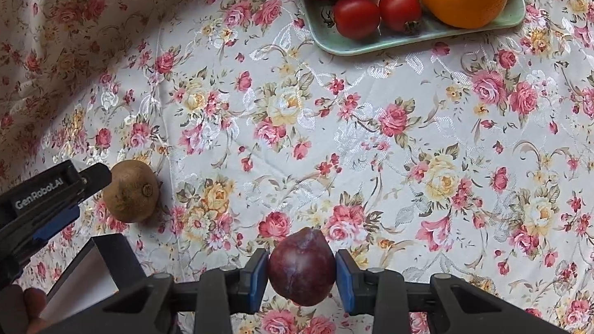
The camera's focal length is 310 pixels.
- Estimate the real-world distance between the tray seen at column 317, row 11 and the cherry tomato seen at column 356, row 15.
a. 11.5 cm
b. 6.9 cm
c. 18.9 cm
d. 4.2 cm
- d
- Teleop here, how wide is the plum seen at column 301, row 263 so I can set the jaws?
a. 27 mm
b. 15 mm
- a
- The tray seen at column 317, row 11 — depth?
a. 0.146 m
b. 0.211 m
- b
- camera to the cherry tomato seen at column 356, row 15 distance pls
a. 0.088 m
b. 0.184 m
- b
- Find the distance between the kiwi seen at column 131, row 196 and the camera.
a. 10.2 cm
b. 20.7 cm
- b
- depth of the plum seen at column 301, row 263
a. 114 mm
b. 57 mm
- a
